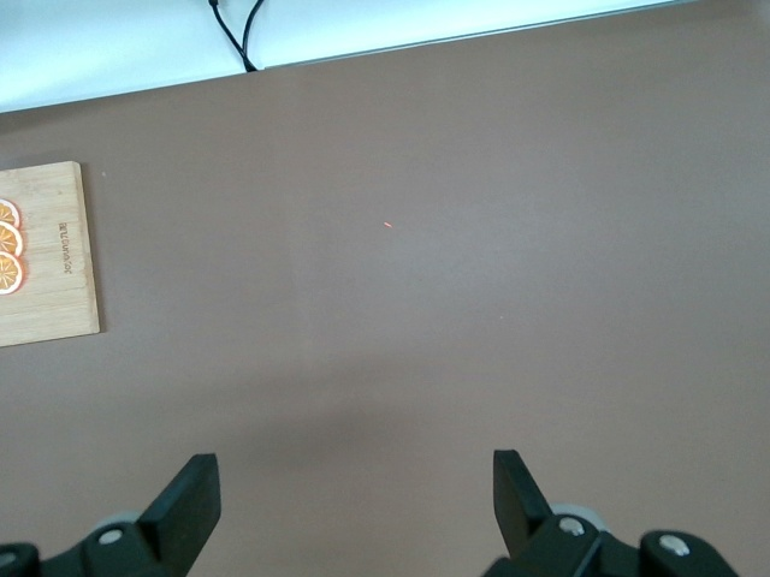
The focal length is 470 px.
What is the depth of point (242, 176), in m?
0.634
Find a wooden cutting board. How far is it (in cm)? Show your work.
Pixel: (52, 305)
Edge pixels: (30, 167), (50, 339)
Apparent size = √((50 − 30)² + (339 − 167)²) = 173 px
Real size ≈ 23.7 cm
Distance = focal length × real size / apparent size = 470 × 23.7 / 173 = 64.4 cm
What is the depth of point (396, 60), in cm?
63.0
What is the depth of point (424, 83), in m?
0.628
